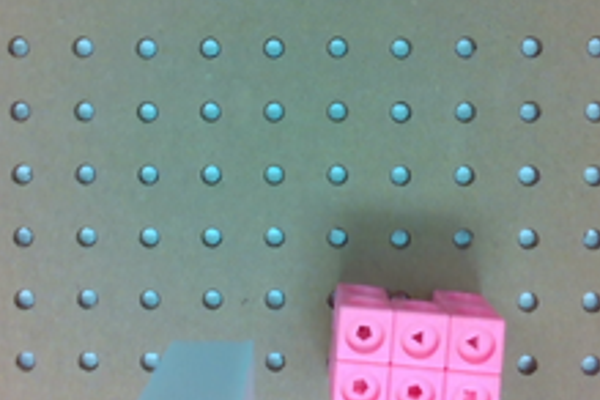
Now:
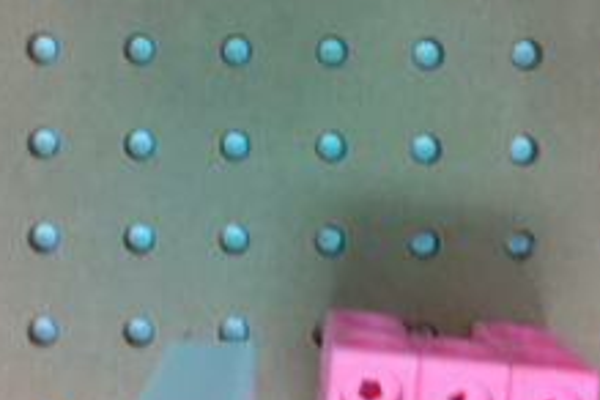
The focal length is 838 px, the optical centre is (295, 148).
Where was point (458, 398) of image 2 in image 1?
[418, 336]
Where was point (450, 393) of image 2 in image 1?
[413, 333]
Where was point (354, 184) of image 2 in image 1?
[353, 199]
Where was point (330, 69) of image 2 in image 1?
[336, 123]
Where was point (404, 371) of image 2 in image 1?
[384, 320]
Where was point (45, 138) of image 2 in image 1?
[149, 171]
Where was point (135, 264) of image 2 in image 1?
[209, 254]
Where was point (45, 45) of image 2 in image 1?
[148, 109]
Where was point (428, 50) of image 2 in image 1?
[401, 109]
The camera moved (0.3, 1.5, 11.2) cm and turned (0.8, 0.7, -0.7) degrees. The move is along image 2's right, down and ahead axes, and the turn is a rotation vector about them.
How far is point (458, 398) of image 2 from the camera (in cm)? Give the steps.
Match in image 1: (418, 336)
Lens distortion: small
Without the rotation = (418, 336) rotated by (-0.8, -0.7, 0.7) degrees = (406, 349)
Parallax in x = 406 - 458 = -52 px
Pixels from centre = 406 - 295 = 111 px
Depth = (focal length * move right - pixels from centre * move ahead) / parallax = (838 * 0.3 - 111 * 11.2) / (-52) = (251.4 - 1243.2) / (-52) = -991.8 / (-52) = 19.1 cm
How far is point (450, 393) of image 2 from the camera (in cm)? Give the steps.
Match in image 1: (413, 333)
Lens distortion: small
Without the rotation = (413, 333) rotated by (-0.8, -0.7, 0.7) degrees = (401, 346)
Parallax in x = 401 - 450 = -49 px
Pixels from centre = 401 - 295 = 106 px
Depth = (focal length * move right - pixels from centre * move ahead) / parallax = (838 * 0.3 - 106 * 11.2) / (-49) = (251.4 - 1187.2) / (-49) = -935.8 / (-49) = 19.1 cm
